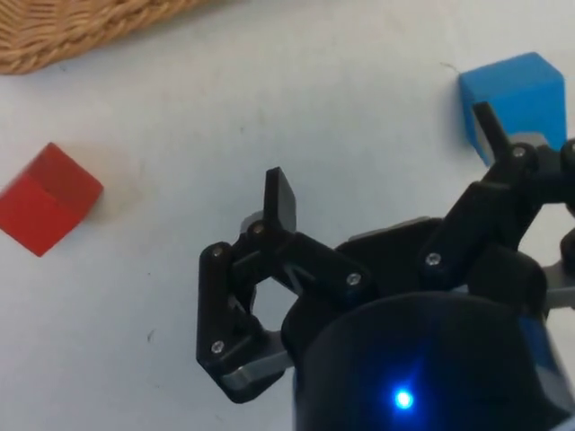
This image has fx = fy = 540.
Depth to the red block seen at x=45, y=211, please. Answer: ~0.372 metres
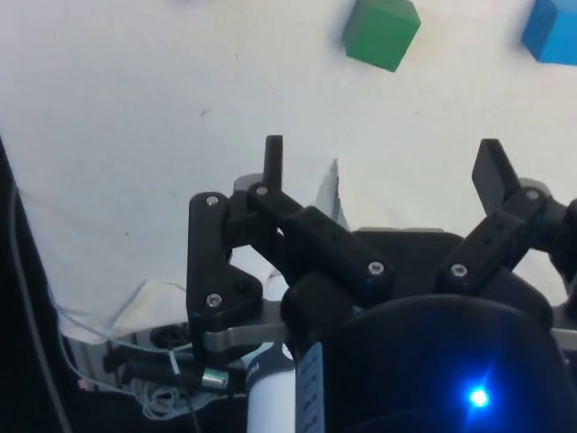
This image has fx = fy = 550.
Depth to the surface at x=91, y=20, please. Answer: ~0.529 metres
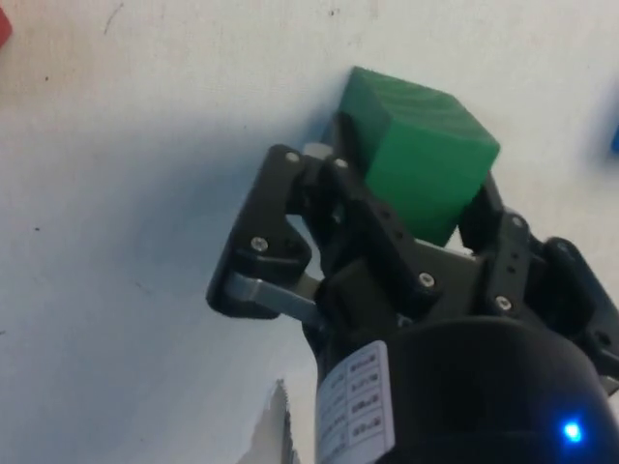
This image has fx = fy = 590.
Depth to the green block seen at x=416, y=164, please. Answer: ~0.200 metres
